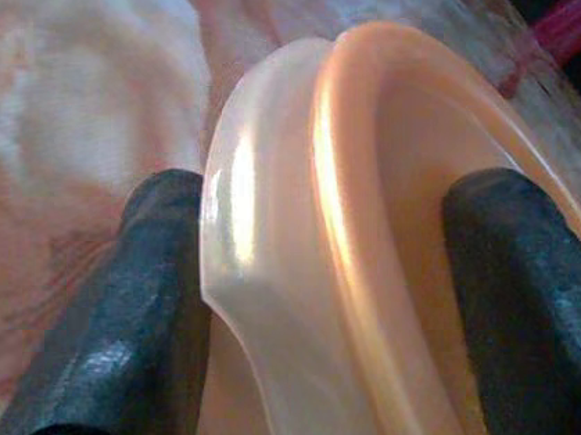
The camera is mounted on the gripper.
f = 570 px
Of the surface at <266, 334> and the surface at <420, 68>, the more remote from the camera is the surface at <420, 68>.
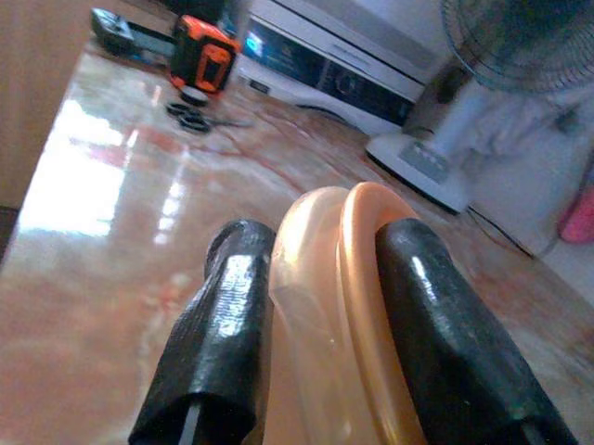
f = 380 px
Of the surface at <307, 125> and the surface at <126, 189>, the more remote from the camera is the surface at <307, 125>.
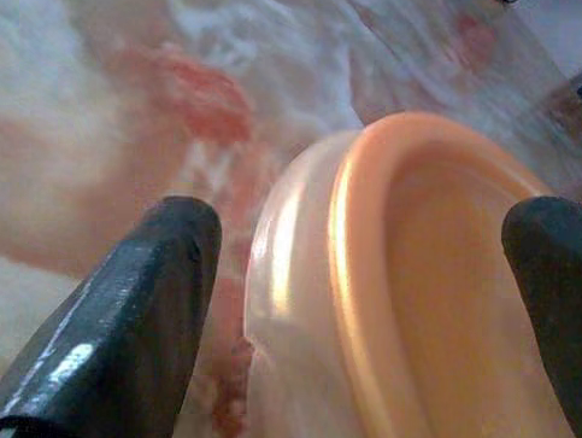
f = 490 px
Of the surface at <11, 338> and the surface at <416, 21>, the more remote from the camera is the surface at <416, 21>.
